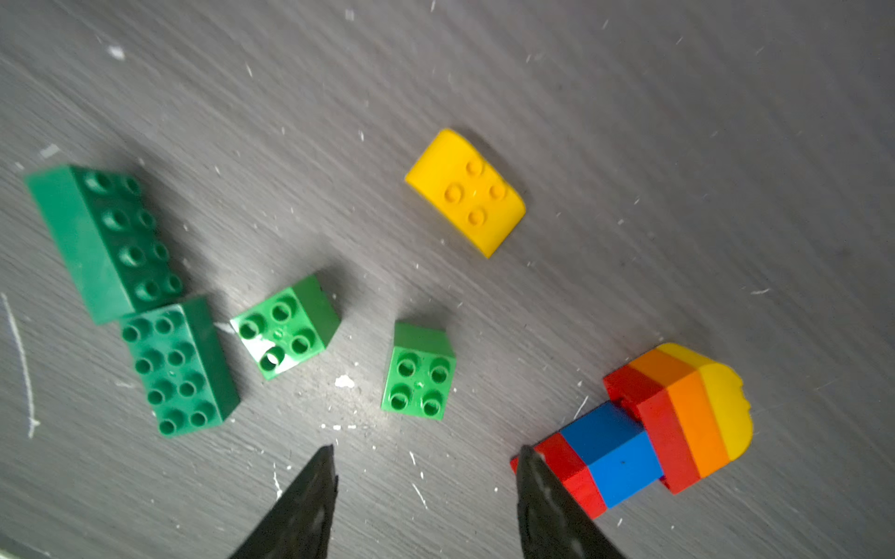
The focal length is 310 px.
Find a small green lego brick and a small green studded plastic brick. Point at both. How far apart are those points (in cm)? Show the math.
Small green lego brick: at (287, 329), depth ≈ 14.8 cm
Small green studded plastic brick: at (424, 364), depth ≈ 15.0 cm
Gap in the image plane ≈ 6.6 cm
Depth gap = 15.0 - 14.8 = 0.2 cm
Distance = √(gap in the image plane² + depth gap²) = √(6.6² + 0.2²) = 6.6 cm
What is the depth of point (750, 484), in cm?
22.2
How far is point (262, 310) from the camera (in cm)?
14.7
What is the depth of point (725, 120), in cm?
18.3
